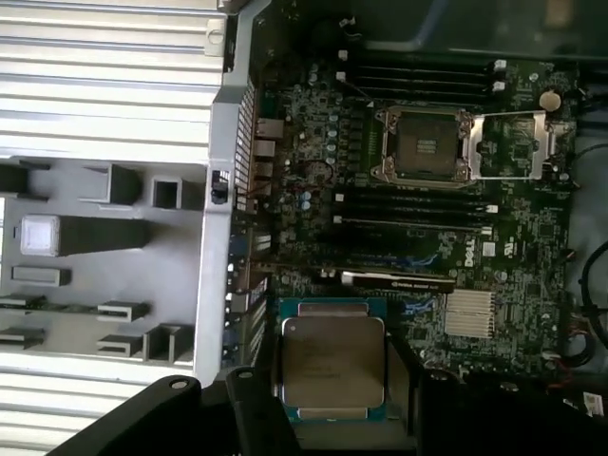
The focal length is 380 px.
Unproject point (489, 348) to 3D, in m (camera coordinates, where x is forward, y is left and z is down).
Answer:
(0.363, -0.180, 0.113)

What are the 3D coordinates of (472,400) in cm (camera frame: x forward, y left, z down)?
(10.7, -4.8, 4.9)

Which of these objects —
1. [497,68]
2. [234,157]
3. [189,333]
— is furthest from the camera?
[189,333]

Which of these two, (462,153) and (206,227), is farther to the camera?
(462,153)

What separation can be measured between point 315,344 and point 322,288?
21.2 cm

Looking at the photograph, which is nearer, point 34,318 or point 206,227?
point 206,227

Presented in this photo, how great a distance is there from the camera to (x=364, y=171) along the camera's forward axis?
14.40 inches

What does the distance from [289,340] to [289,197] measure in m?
0.226

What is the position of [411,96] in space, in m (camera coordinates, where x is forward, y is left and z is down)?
(0.362, -0.104, -0.132)

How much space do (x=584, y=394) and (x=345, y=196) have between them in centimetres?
28.4

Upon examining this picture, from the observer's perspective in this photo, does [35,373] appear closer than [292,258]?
No

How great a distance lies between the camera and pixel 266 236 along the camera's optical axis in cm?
33.3

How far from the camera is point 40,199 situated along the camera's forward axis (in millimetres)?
392

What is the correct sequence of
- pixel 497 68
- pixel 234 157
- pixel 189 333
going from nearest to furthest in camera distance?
1. pixel 234 157
2. pixel 497 68
3. pixel 189 333

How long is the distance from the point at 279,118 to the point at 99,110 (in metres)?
0.200

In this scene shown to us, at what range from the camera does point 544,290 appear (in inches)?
14.17

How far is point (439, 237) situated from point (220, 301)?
23.2 centimetres

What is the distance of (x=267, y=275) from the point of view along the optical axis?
0.356 meters

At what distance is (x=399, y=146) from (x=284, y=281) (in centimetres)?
17.2

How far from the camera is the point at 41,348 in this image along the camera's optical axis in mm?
400

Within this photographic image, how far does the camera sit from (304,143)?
1.209ft

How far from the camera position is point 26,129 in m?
0.404

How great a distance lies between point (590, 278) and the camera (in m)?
0.374
